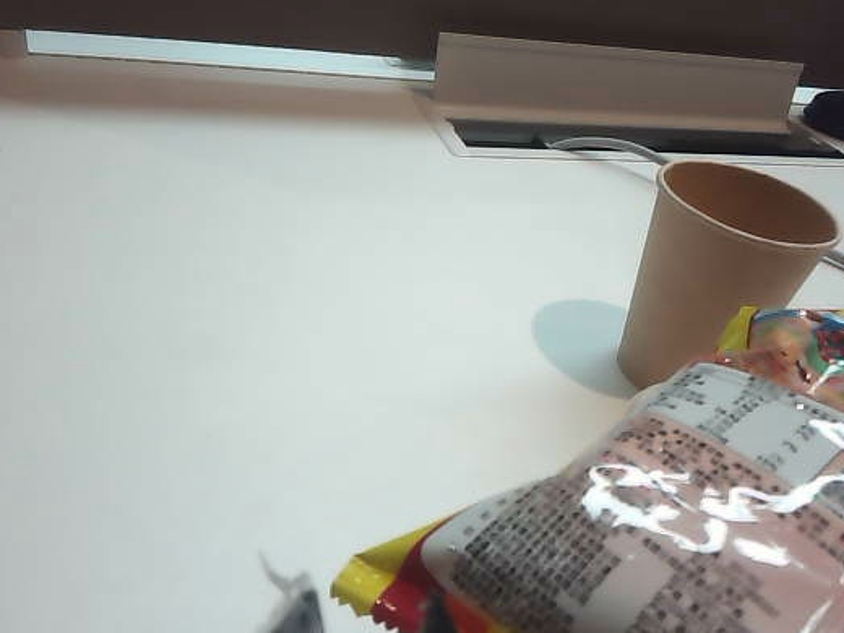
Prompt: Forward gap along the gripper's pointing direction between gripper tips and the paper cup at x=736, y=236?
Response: ~19.6 centimeters

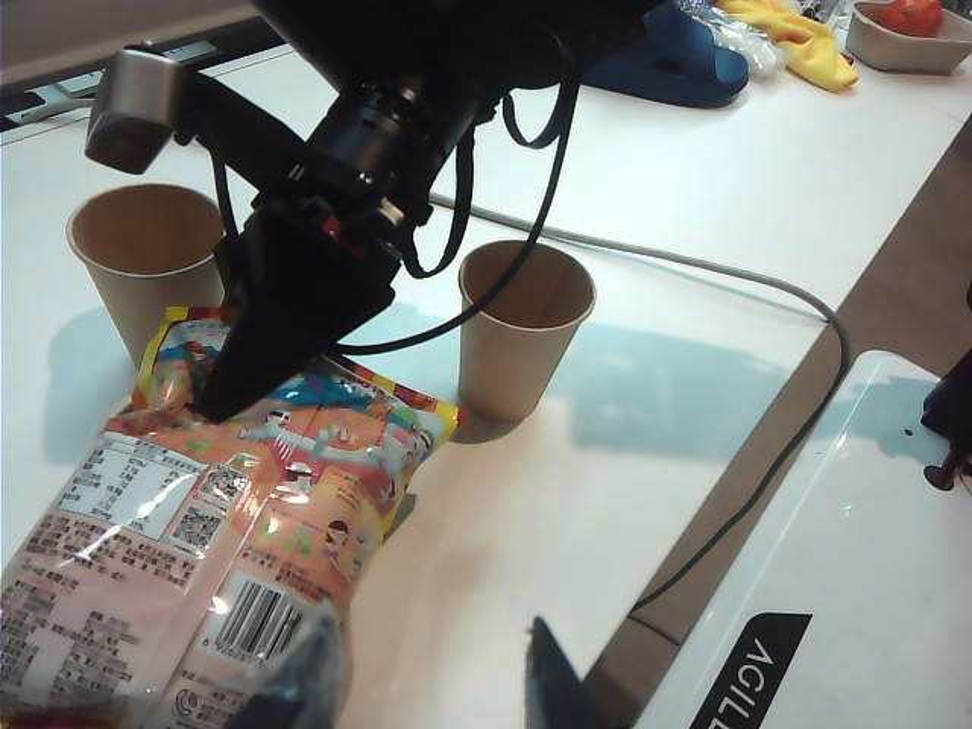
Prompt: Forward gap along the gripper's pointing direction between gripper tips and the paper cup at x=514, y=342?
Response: ~25.5 centimeters

